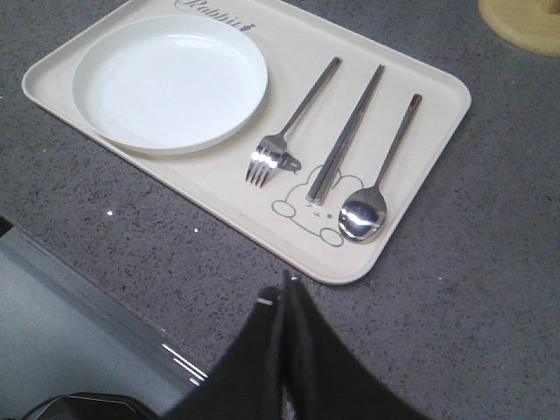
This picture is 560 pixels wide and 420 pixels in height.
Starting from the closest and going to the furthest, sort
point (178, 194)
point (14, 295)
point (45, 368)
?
point (178, 194), point (45, 368), point (14, 295)

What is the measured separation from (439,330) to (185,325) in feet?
0.600

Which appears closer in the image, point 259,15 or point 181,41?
point 181,41

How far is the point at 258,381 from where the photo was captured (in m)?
0.071

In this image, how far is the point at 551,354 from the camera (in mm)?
305

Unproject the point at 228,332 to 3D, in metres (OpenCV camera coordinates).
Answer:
(-0.035, 0.095, 0.308)

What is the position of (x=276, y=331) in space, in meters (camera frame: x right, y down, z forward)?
(0.000, 0.027, 0.088)

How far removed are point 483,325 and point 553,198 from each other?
14.3cm

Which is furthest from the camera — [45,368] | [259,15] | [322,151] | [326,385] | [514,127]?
[45,368]

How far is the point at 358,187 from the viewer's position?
378 mm

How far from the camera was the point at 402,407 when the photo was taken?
63 millimetres

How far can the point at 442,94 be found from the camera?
1.439 ft

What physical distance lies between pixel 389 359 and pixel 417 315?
0.040m

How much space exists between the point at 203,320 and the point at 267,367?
0.249 metres

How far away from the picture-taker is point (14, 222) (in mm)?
348

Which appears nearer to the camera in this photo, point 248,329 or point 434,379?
point 248,329

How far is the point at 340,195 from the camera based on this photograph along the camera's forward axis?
372 millimetres

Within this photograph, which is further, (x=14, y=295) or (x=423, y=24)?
(x=14, y=295)

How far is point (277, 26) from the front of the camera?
1.597ft

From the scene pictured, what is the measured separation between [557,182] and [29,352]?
118.5cm

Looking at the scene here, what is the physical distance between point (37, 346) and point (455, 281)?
110.7 cm

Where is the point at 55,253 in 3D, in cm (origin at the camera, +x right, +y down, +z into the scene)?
(-17.1, 4.1, 33.5)

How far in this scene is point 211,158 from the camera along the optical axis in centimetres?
38.5
